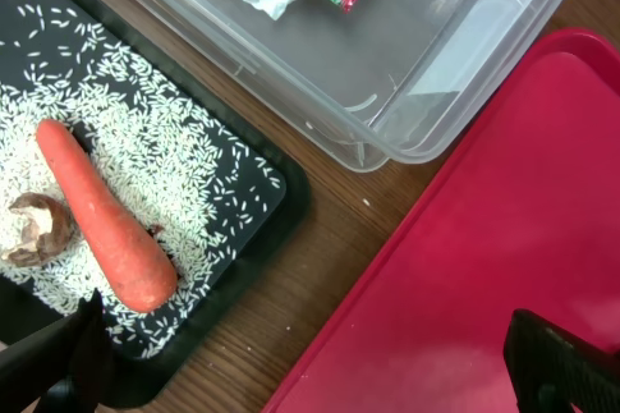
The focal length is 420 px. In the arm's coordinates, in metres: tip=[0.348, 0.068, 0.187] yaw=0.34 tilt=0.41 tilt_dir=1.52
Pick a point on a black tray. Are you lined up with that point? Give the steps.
Black tray: pixel (270, 202)
Going straight down, the gripper lands at: (260, 211)
Gap right in the image: about 0.007 m
Gap up in the image: about 0.006 m
Image right, in the arm's axes = (cos(yaw), sin(yaw)) = (cos(0.34), sin(0.34)) = (0.943, 0.333)
Image up, in the arm's axes = (-sin(yaw), cos(yaw)) = (-0.333, 0.943)
Move = gap right * image right + gap up * image up = 0.007 * (0.943, 0.333) + 0.006 * (-0.333, 0.943) = (0.005, 0.008) m
New position = tip + move = (0.348, 0.068) + (0.005, 0.008) = (0.353, 0.076) m
Length of the move = sqrt(0.005^2 + 0.008^2) = 0.009 m
Lined up (within 0.02 m)? 0.009 < 0.02, so yes
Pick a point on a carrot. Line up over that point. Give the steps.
Carrot: pixel (104, 226)
Going straight down, the gripper lands at: (260, 211)
Gap right in the image: about -0.092 m
Gap up in the image: about -0.003 m
Image right, in the arm's axes = (cos(yaw), sin(yaw)) = (cos(0.34), sin(0.34)) = (0.943, 0.333)
Image up, in the arm's axes = (-sin(yaw), cos(yaw)) = (-0.333, 0.943)
Move = gap right * image right + gap up * image up = -0.092 * (0.943, 0.333) + (-0.003) * (-0.333, 0.943) = (-0.086, -0.033) m
New position = tip + move = (0.348, 0.068) + (-0.086, -0.033) = (0.262, 0.035) m
Length of the move = sqrt((-0.086)^2 + (-0.033)^2) = 0.092 m
Lined up before the move (within 0.02 m)? 0.092 >= 0.02, so no
